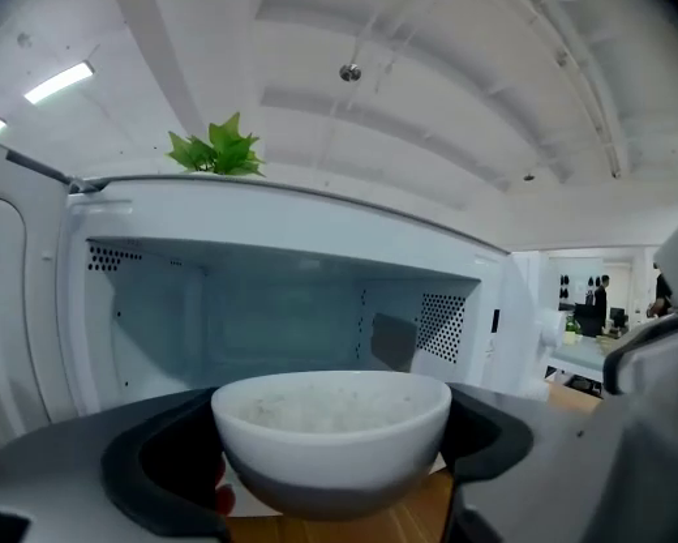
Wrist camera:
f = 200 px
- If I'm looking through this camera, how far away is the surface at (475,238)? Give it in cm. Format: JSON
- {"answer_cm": 14.7}
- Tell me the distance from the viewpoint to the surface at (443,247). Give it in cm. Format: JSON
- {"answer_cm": 13.4}
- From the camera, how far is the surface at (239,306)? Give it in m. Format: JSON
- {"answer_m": 0.324}
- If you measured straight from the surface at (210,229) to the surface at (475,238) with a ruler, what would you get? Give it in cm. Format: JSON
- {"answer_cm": 18.7}
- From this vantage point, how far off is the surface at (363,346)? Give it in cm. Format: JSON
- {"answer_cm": 34.9}
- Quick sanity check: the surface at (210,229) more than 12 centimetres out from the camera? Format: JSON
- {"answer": false}
